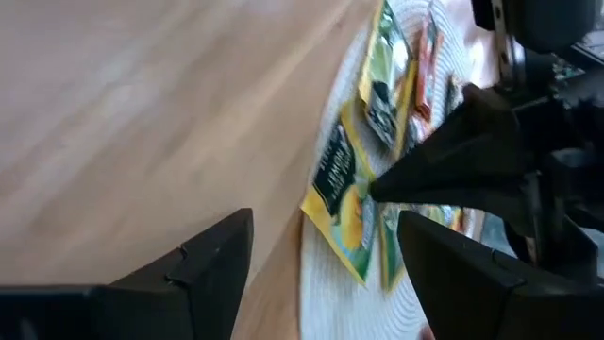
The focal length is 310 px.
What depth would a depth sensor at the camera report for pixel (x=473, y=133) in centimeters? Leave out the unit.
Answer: 15.1
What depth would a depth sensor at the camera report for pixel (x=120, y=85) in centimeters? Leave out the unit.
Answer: 7.6
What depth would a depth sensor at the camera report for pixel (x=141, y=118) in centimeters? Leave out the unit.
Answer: 8.0
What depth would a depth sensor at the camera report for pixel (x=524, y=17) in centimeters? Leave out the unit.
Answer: 11.0
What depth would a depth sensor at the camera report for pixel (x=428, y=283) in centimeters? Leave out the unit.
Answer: 8.6
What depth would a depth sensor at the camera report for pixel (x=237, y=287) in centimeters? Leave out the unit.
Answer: 8.7
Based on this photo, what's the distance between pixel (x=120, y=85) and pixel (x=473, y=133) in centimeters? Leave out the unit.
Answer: 15.0
